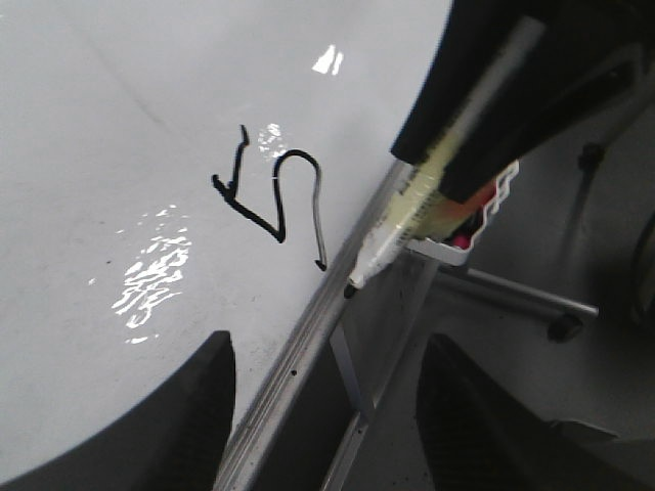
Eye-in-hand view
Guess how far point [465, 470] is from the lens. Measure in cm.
around 8.3 cm
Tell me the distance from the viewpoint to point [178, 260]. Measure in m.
around 0.246 m
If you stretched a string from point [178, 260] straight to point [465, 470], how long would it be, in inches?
around 7.5 in
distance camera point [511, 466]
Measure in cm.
around 6.6 cm
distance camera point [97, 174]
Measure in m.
around 0.234 m
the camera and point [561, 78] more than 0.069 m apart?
yes
